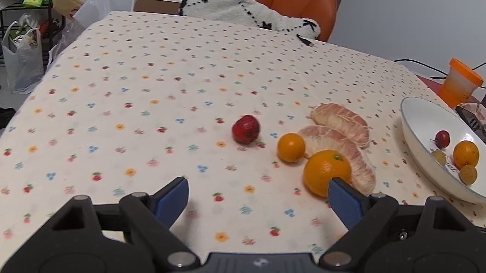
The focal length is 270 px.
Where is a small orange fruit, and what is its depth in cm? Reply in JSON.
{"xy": [291, 148], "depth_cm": 22.1}
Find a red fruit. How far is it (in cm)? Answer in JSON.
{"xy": [247, 127], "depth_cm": 22.5}
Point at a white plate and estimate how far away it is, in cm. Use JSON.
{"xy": [423, 117], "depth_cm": 35.3}
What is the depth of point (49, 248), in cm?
4.9
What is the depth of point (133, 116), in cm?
21.9
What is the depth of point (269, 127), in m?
0.263
